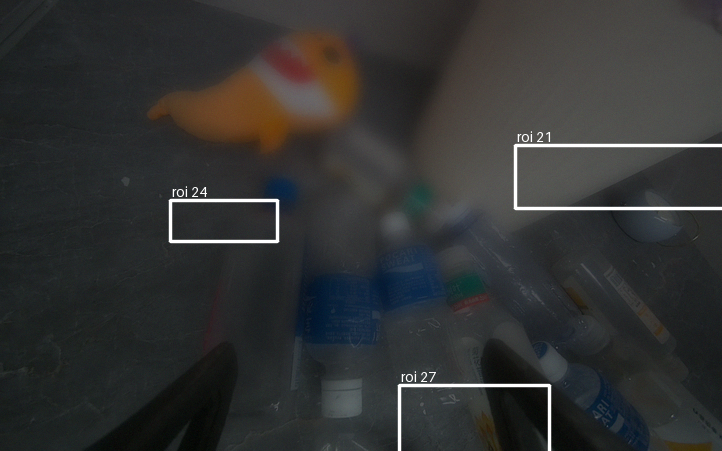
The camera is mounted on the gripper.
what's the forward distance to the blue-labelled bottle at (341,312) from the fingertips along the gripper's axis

0.075m

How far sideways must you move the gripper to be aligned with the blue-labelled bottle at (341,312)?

0.013m left

